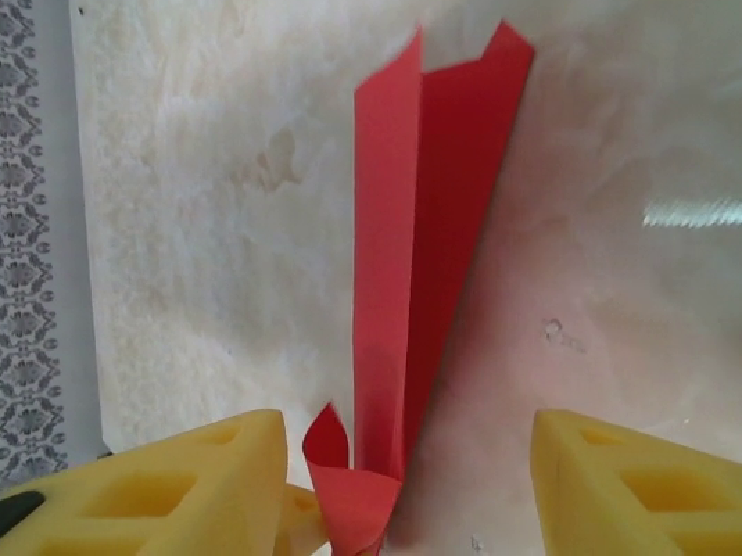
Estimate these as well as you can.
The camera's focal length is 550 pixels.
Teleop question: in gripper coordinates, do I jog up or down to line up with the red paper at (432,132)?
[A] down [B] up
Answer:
B
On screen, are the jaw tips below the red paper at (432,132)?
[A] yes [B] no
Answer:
A
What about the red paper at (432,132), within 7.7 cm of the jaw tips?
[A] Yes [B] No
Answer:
B
